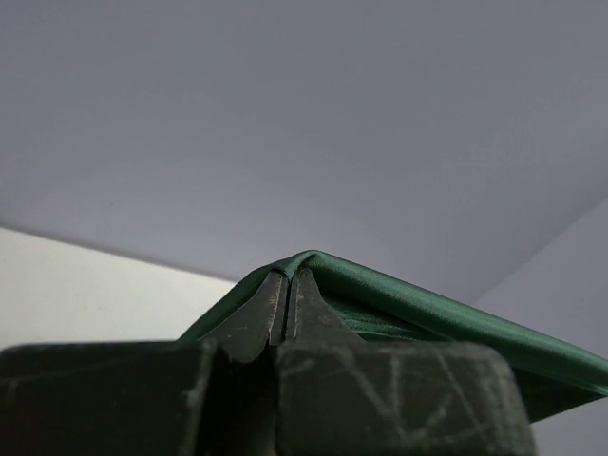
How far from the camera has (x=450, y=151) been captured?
2.325ft

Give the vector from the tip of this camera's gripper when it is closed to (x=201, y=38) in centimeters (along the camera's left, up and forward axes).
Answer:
(14.3, 29.2, 37.3)

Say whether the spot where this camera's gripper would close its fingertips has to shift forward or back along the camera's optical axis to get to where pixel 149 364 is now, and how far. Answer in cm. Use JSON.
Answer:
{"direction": "back", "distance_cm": 11.7}

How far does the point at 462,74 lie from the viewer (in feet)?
1.978

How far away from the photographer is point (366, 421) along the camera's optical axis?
30 millimetres

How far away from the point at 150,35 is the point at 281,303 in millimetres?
547

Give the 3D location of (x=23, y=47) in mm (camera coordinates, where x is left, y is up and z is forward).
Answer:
(390, 256, 506)

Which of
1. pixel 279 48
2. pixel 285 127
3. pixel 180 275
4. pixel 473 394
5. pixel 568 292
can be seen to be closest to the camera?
pixel 473 394

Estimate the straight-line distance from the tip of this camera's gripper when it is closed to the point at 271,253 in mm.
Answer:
700

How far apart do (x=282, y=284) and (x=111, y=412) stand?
89 mm

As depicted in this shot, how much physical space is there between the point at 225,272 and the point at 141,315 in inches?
8.86

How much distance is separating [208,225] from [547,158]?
2.318 feet

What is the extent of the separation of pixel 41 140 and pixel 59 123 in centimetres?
4.7

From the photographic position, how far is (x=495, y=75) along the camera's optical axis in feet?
2.000

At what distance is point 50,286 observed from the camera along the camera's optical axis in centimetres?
64.8

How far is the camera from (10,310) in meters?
0.591

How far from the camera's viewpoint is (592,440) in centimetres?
76.2

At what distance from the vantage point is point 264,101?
1.960 feet

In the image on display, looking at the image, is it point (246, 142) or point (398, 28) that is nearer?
point (398, 28)

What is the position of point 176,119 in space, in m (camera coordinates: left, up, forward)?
(0.212, 0.186, 0.602)

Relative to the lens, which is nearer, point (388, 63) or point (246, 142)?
point (388, 63)

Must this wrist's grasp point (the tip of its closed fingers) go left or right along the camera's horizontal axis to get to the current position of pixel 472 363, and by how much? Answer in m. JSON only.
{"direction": "right", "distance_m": 0.020}

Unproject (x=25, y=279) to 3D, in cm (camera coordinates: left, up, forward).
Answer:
(48.6, -8.0, 63.4)

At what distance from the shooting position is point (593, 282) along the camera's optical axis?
2.754ft

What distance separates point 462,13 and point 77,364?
65.4 centimetres

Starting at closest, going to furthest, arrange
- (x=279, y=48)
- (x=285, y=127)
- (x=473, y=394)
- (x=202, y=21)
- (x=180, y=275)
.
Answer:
(x=473, y=394) → (x=202, y=21) → (x=279, y=48) → (x=285, y=127) → (x=180, y=275)
